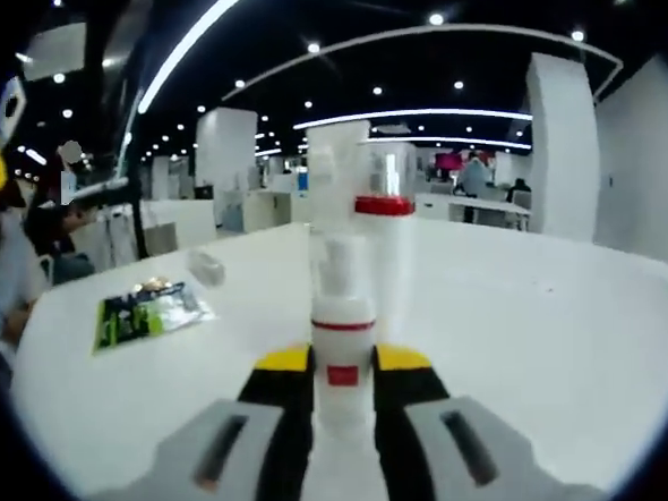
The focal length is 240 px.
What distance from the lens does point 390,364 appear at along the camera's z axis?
89mm

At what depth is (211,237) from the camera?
1.944 meters

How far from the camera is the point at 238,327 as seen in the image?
22.4 cm

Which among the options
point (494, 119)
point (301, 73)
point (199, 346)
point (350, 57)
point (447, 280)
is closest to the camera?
point (199, 346)

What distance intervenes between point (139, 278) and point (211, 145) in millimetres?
4605

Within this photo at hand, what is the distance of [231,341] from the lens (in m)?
0.200

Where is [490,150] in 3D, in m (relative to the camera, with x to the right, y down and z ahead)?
(3.631, -2.301, 4.262)

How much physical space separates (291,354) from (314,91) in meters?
4.851

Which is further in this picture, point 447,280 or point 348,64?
point 348,64

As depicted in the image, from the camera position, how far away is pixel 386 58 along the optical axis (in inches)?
100.57

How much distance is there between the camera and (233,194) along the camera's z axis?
162.96 inches

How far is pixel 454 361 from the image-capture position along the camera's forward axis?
0.170 m

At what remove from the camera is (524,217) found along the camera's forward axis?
1692 millimetres

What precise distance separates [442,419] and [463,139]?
595.7 centimetres

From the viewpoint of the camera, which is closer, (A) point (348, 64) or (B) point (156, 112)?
(A) point (348, 64)

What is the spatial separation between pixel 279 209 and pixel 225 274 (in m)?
3.727

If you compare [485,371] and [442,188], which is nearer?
[485,371]

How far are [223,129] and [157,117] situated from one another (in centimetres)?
176.6

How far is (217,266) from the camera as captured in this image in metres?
0.327

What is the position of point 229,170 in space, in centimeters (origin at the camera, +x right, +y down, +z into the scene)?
(-207.7, -155.1, 416.8)

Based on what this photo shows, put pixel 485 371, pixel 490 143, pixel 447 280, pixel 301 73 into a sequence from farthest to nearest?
pixel 490 143 > pixel 301 73 > pixel 447 280 > pixel 485 371

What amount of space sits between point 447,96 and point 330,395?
4926 mm

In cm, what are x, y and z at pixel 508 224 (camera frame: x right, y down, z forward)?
(226.1, -30.8, 245.2)
